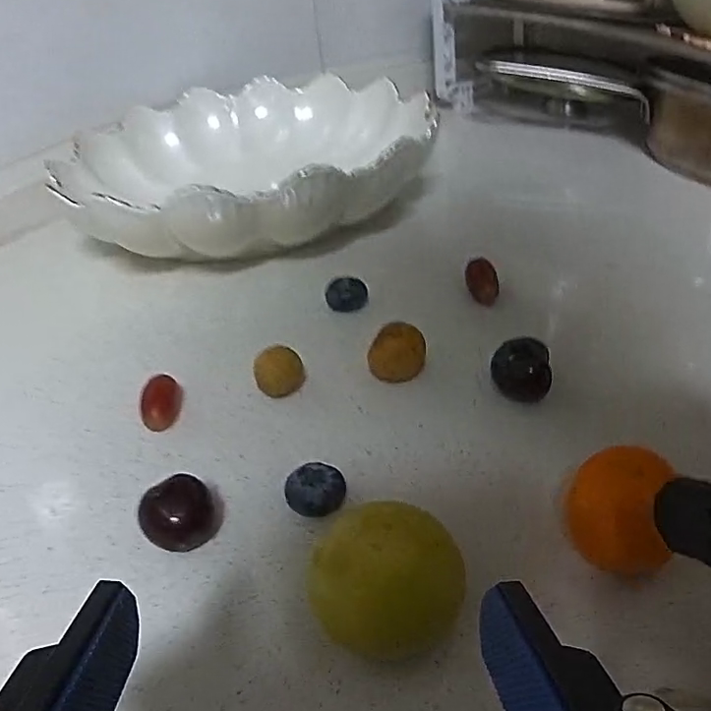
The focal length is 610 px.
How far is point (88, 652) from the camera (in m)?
0.087
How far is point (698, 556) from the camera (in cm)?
11.3
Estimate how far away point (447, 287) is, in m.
0.330
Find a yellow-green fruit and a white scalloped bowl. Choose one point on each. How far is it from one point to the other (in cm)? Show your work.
Yellow-green fruit: pixel (388, 574), depth ≈ 16.2 cm
White scalloped bowl: pixel (306, 189), depth ≈ 30.4 cm
Offset in the image plane ≈ 17.0 cm
Depth offset = 30.4 - 16.2 = 14.2 cm
Total distance = √(offset in the image plane² + depth offset²) = √(17.0² + 14.2²) = 22.2 cm
